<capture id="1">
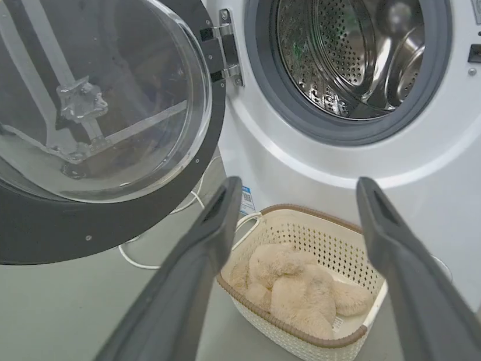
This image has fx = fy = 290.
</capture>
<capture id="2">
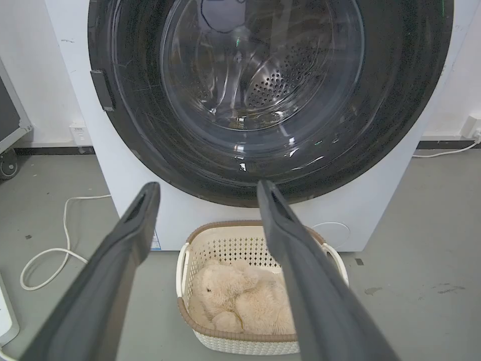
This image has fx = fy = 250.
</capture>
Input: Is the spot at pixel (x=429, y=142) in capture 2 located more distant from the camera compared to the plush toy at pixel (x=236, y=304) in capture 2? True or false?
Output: True
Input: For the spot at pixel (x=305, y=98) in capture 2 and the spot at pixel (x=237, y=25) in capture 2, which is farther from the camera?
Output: The spot at pixel (x=305, y=98) in capture 2
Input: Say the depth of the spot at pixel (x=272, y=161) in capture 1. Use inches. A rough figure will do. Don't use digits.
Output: Twenty-five inches
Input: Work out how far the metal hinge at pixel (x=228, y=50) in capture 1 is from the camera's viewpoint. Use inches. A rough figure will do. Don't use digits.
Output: Twenty-two inches
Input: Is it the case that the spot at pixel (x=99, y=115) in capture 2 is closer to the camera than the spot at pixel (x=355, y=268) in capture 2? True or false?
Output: True
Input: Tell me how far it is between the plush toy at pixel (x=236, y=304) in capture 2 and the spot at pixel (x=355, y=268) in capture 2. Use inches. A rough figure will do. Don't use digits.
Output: Fourteen inches
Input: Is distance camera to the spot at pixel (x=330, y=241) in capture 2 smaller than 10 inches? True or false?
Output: False
